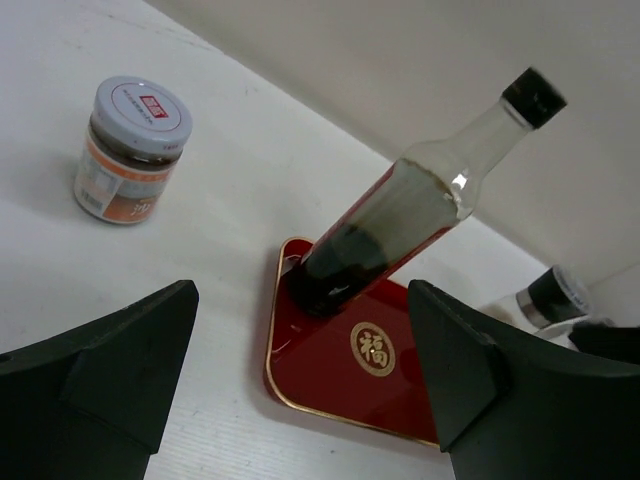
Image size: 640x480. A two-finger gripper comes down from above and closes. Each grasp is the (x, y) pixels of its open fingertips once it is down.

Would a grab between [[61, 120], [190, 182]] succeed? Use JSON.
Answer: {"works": true}

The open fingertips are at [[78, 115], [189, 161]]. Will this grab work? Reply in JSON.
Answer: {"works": true}

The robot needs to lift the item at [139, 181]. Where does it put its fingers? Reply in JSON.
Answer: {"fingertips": [[72, 115], [192, 163]]}

